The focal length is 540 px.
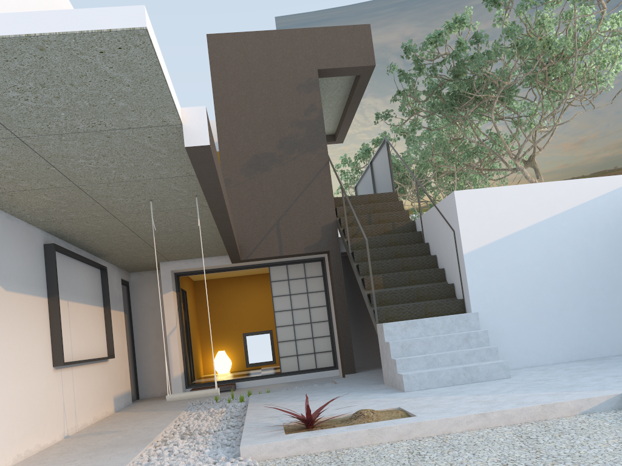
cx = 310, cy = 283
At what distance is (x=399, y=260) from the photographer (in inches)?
292

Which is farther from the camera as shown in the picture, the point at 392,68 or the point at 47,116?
the point at 392,68

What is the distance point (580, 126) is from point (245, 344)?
14829mm

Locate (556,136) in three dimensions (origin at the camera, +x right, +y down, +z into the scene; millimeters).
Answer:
(8841, -5288, 19297)

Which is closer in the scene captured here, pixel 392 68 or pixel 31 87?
pixel 31 87

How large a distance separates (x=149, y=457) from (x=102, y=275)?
12.8 feet

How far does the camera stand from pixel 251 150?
28.3ft

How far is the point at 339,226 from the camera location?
8455 millimetres

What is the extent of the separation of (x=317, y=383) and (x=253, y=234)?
8.31 feet

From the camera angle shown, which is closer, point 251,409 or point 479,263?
point 251,409

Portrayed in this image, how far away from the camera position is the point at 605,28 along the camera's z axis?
898cm

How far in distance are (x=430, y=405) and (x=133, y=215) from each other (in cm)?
344

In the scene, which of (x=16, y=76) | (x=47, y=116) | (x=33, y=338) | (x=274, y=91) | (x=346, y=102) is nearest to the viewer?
(x=16, y=76)

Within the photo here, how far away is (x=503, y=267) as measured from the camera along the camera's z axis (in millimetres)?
6579

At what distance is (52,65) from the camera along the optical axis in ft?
8.25

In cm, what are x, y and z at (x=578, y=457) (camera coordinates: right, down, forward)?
(146, 95, 293)

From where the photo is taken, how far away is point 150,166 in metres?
4.07

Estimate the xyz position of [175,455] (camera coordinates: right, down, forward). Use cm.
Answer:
(-105, 134, 416)

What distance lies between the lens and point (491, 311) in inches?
256

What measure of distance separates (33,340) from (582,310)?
6.18m

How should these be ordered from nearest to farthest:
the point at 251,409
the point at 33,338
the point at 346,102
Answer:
the point at 33,338, the point at 251,409, the point at 346,102

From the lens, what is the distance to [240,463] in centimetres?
359

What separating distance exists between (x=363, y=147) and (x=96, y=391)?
1045 centimetres
